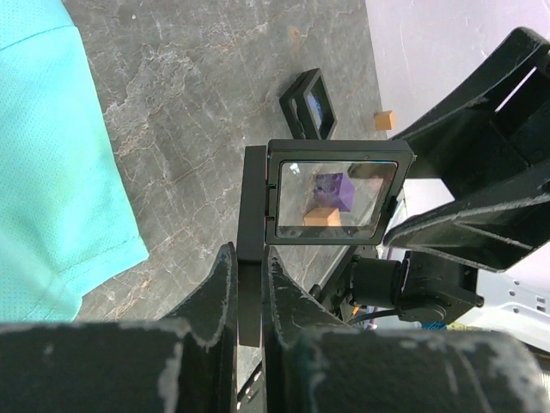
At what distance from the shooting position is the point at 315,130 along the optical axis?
0.384m

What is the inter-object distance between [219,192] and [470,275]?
0.985 ft

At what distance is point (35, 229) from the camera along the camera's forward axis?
17.8cm

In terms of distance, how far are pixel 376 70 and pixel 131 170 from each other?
534 millimetres

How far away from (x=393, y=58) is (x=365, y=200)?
0.529 meters

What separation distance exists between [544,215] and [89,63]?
26.3 centimetres

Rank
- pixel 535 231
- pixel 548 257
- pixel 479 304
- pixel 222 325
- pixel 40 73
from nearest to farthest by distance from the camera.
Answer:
1. pixel 222 325
2. pixel 40 73
3. pixel 535 231
4. pixel 479 304
5. pixel 548 257

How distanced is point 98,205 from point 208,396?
0.182 m

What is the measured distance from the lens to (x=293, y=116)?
0.379 metres

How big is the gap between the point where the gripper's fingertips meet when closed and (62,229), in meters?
0.112

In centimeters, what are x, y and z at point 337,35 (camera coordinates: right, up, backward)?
(8.2, 22.6, -49.5)

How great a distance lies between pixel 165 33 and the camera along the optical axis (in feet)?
0.831

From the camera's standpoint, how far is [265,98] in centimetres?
35.5

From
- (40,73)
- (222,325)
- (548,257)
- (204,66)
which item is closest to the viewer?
(222,325)

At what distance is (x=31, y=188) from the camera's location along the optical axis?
0.174 metres

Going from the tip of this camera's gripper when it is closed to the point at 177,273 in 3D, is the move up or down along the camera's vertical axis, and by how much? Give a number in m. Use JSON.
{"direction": "down", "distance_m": 0.029}

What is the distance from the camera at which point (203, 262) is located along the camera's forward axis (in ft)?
0.929

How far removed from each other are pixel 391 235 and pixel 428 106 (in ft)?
1.687

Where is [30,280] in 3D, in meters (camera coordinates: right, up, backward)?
(-0.116, -0.035, -0.169)

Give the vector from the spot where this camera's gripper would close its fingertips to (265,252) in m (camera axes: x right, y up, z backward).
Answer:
(0.006, 0.003, 0.016)

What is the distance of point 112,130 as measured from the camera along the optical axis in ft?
0.718

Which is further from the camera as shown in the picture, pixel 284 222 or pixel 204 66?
pixel 204 66

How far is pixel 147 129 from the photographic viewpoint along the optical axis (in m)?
0.241

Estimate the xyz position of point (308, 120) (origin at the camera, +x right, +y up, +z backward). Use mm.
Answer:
(34, 86, -377)

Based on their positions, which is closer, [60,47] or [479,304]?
[60,47]

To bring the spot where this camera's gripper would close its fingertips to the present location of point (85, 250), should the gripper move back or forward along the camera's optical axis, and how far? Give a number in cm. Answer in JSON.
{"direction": "forward", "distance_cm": 5.3}

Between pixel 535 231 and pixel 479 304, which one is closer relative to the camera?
pixel 535 231
